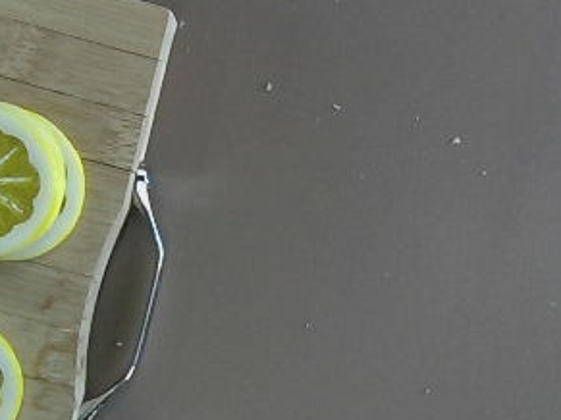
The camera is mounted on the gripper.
**Looking at this photo, what's the depth of point (527, 341), in metres? Just the number.**
0.369

**Estimate, in the real 3D scene, the distance from point (72, 2) to point (527, 341). I need it in metres. Just the number.**
0.227

**From where this photo was taken, how far away is point (317, 338), in metres? Just the number.**
0.367

**In this picture, how far from the camera is point (26, 407), in metres? Just the number.**
0.347

**Give the depth of point (110, 124) relative to the camera. I need it in metres. Just the number.**
0.349

**Tell me how far into the scene point (336, 382) sits, measured from the camera. I need it in metres. Just the number.**
0.367

**I'd like to know the distance between point (336, 382) and point (26, 407). I need it in metres. Just the number.**
0.125

**what is distance of point (72, 2) to the camera
I need it in metres. Just the number.**
0.349

